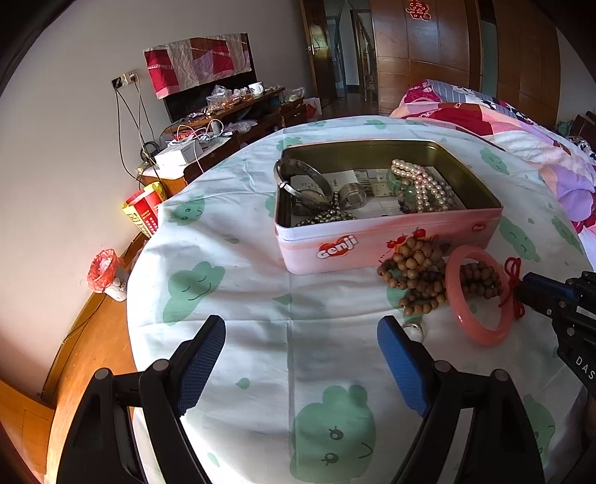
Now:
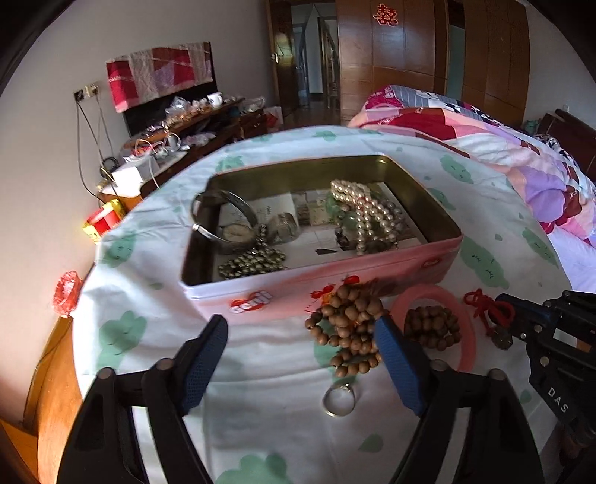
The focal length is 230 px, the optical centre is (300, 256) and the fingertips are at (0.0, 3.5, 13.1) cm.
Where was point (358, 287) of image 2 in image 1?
[422, 240]
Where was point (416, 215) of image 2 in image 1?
[462, 194]
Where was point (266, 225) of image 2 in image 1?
[337, 192]
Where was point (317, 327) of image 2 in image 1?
[388, 273]
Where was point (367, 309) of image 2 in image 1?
[431, 256]
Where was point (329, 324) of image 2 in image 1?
[398, 271]
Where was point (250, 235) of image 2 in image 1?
[323, 200]
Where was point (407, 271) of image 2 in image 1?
[460, 232]
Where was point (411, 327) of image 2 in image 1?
[464, 276]
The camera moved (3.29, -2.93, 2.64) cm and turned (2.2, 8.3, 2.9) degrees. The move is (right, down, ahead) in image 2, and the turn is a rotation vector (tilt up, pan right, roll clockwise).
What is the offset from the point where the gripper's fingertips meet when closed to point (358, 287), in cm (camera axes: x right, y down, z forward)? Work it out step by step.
Same point in image 1: (422, 240)
Lens distortion: too large to triangulate
Depth by eye ≈ 14.1 cm
Right of the camera = (x - centre x) · depth / focal length = (358 - 300) · 14.1 / 230 = 3.6 cm
Down from the camera = (y - centre y) · depth / focal length = (287 - 256) · 14.1 / 230 = 1.9 cm
Offset = (right, down, depth) - fingertips = (3.6, 1.9, 14.1) - (0.0, 3.5, 13.1) = (3.6, -1.6, 1.0) cm
Would closing now pinch that exact spot? maybe
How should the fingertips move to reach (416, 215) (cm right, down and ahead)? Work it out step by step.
Same point in image 1: (462, 194)
Lens distortion: too large to triangulate
Depth by eye ≈ 20.5 cm
Right of the camera ≈ 11.5 cm
Down from the camera ≈ -4.1 cm
Offset = (right, down, depth) - fingertips = (11.5, -4.1, 20.5) - (0.0, 3.5, 13.1) = (11.5, -7.6, 7.4) cm
Would closing now pinch that exact spot? no
